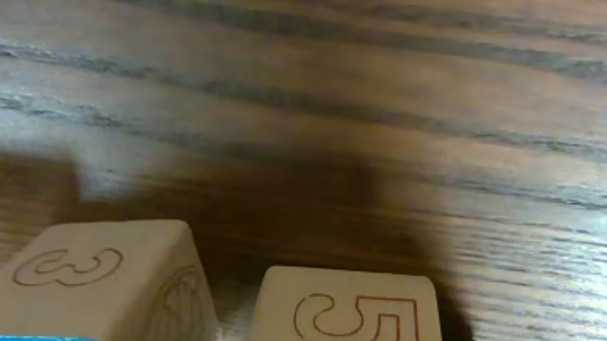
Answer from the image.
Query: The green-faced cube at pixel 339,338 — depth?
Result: 7.6 centimetres
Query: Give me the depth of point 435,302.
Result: 8.2 centimetres
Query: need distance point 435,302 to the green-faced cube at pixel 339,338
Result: 1.7 centimetres
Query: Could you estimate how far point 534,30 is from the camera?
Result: 6.9 centimetres
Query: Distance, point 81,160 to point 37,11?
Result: 2.6 centimetres
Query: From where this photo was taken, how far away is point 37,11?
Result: 8.2 centimetres
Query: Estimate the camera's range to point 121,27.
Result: 8.0 centimetres
